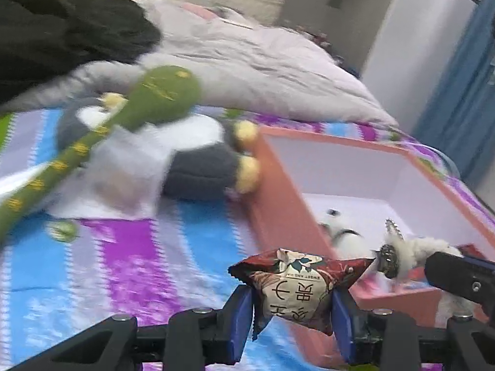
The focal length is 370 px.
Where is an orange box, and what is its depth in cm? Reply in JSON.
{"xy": [311, 175], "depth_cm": 63.4}
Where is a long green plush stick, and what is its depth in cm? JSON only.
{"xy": [167, 91], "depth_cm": 48.0}
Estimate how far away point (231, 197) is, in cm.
56.8
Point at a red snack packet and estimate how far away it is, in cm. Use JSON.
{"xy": [292, 285], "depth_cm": 14.9}
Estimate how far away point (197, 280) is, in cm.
39.7
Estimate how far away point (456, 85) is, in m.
2.328
